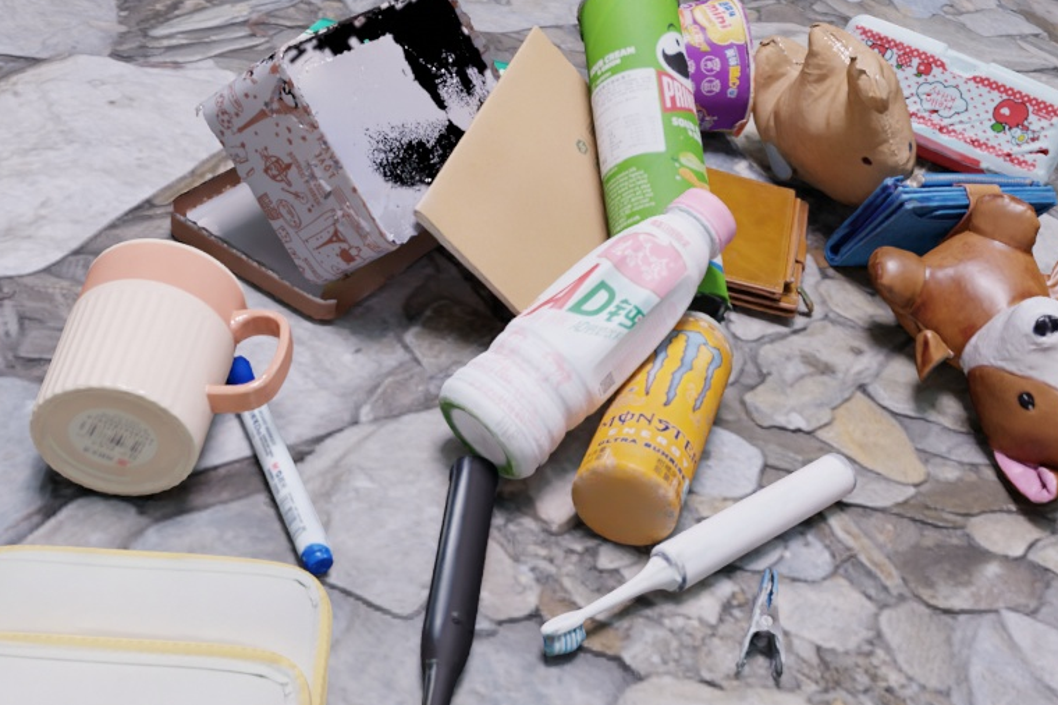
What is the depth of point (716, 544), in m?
0.655
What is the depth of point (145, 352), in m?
0.600
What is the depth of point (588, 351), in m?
0.675
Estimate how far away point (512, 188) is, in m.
0.805
